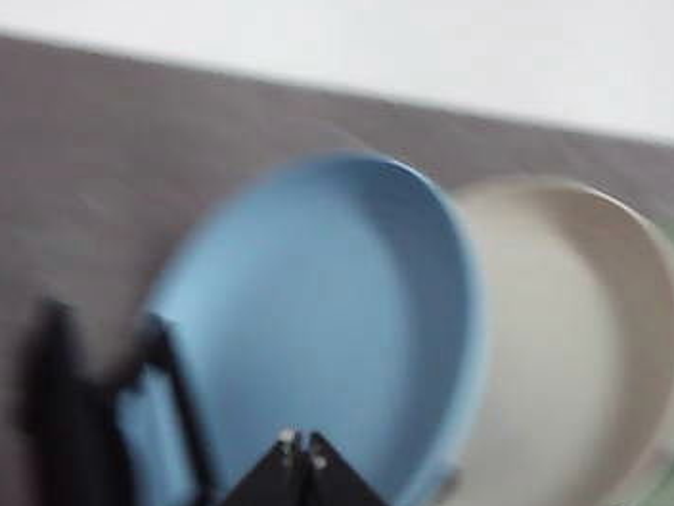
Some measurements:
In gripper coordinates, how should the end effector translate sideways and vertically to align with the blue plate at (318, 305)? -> right 0.8cm / down 8.0cm
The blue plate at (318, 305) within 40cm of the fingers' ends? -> yes
